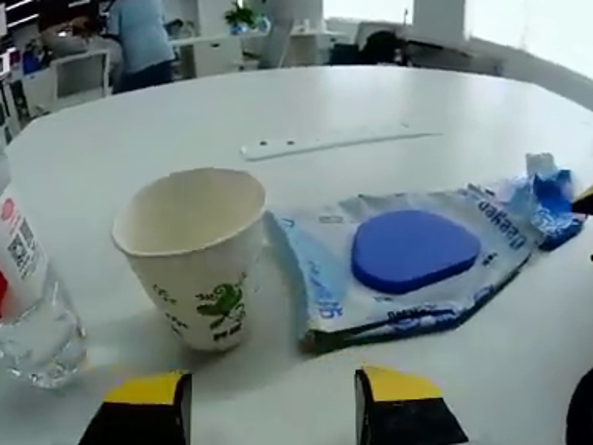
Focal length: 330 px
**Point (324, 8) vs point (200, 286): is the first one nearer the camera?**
no

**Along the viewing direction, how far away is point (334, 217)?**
10 in

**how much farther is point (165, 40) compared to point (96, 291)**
74 in

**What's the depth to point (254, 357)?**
7 in

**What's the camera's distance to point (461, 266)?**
9 in

